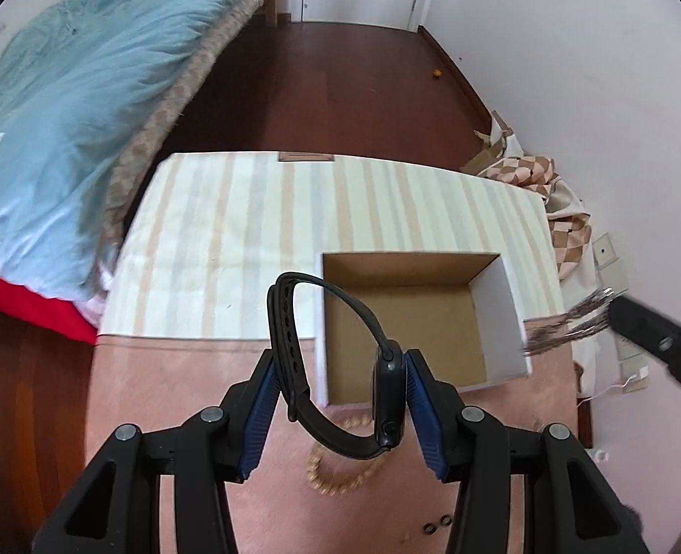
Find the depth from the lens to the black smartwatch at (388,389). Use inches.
Approximately 3.8 in.
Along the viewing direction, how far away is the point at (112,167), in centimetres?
Approximately 32.2 cm.
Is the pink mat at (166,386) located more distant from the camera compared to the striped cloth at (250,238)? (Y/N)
N.
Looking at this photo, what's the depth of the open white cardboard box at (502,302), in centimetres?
Approximately 25.9 cm.
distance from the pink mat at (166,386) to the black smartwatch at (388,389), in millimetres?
Approximately 245 mm.
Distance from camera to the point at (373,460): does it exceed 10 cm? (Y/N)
Y.
